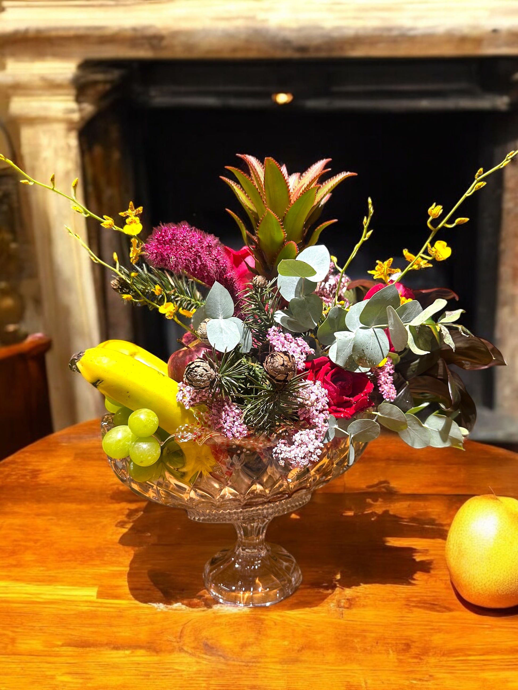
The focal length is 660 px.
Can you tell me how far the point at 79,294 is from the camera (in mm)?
1949

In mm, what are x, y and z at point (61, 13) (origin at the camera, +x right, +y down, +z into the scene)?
(-530, -891, 1763)

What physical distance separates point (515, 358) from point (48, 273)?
4.69ft

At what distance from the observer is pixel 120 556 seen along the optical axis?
0.75m

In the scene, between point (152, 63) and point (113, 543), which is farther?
point (152, 63)

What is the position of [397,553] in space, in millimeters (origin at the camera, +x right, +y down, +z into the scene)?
(155, 234, 736)

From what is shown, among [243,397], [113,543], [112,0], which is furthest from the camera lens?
[112,0]

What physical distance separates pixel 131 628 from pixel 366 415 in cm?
30

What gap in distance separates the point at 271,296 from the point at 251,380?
0.28ft

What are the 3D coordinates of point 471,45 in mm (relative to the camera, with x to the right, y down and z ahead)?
(571, -807, 1764)

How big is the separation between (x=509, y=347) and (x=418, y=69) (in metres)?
0.85

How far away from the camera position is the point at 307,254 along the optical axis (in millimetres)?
594

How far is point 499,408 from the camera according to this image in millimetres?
2055

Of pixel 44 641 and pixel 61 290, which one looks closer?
pixel 44 641

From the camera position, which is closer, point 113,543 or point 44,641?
point 44,641

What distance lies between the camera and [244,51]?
179cm

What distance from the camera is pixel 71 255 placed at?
192 cm

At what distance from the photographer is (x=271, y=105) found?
6.09 ft

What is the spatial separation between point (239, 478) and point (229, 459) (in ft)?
0.08

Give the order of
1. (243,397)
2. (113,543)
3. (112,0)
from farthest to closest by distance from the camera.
(112,0) > (113,543) > (243,397)

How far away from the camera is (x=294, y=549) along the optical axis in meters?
0.75

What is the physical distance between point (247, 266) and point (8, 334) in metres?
1.47

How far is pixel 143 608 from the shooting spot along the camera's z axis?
0.65 m
